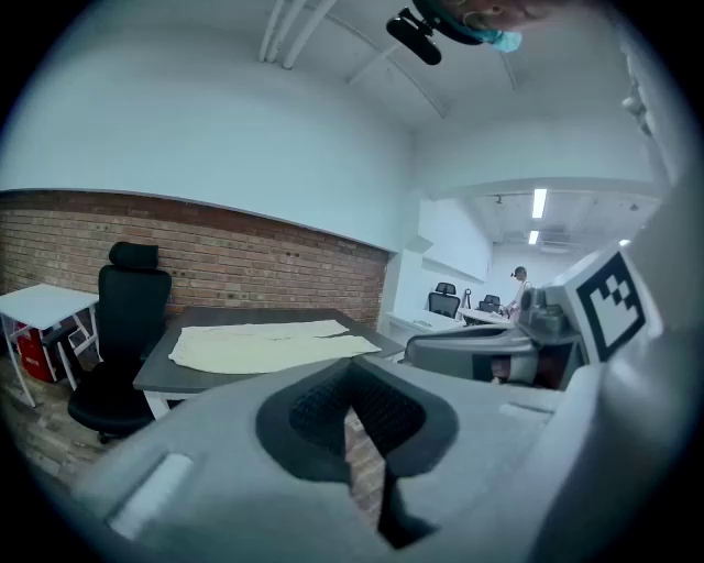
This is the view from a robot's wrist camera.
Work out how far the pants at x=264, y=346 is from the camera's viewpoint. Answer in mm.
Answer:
658
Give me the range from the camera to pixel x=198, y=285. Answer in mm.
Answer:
871
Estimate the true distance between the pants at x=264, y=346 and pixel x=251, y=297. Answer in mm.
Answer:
579
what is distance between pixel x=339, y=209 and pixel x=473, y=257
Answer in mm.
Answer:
3731
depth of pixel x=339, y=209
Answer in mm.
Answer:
1285
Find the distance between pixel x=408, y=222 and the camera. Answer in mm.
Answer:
1694
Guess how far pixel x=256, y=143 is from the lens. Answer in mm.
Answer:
835
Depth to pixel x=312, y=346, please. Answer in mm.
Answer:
757
